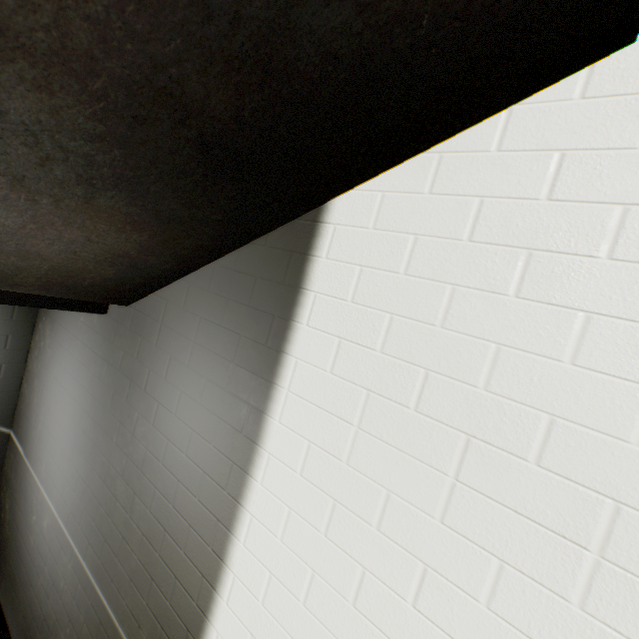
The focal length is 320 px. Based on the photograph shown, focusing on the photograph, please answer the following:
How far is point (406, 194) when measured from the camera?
1333 mm

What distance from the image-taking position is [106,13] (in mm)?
707

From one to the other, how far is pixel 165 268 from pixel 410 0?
173 cm

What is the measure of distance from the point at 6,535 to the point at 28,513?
0.68 m

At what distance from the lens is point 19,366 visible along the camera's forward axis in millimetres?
3594

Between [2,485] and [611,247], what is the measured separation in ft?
18.7

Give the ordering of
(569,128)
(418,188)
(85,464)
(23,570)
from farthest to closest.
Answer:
(23,570) > (85,464) > (418,188) > (569,128)

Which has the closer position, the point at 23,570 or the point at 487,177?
the point at 487,177

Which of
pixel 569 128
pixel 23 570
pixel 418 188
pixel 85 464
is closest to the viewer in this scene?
pixel 569 128

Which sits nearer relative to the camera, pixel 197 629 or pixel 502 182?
pixel 502 182

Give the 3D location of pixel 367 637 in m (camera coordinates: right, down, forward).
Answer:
(0.19, 1.23, 1.24)

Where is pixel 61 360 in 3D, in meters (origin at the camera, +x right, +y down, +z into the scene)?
(-2.52, 0.40, 3.12)

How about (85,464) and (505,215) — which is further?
(85,464)

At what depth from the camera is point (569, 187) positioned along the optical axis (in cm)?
103

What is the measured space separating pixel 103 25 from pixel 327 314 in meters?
1.13

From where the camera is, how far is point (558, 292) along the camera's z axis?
1019mm

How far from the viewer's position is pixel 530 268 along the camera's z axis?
3.50 feet

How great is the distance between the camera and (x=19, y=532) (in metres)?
3.27

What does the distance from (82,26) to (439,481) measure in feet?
5.38

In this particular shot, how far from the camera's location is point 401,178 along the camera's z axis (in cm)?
135

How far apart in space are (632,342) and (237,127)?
137cm

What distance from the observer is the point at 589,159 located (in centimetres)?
101

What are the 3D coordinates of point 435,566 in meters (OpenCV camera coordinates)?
(0.41, 0.88, 1.13)
